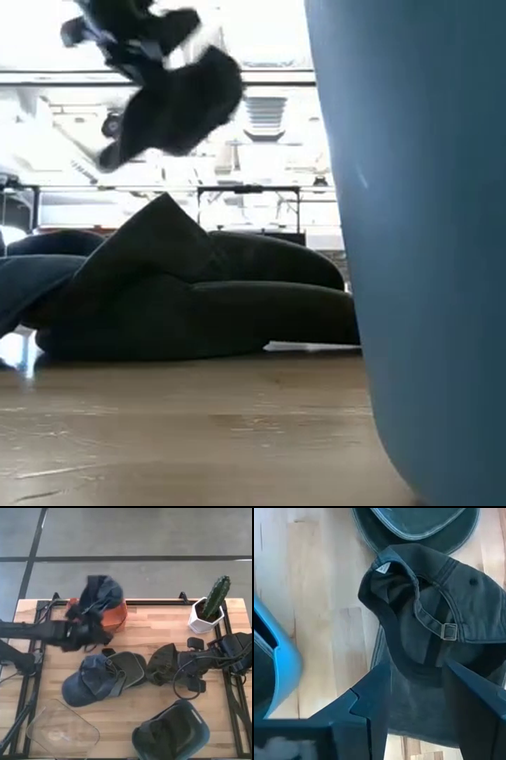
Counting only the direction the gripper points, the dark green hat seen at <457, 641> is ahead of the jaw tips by 183mm.
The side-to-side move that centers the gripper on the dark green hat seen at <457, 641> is 65mm right.
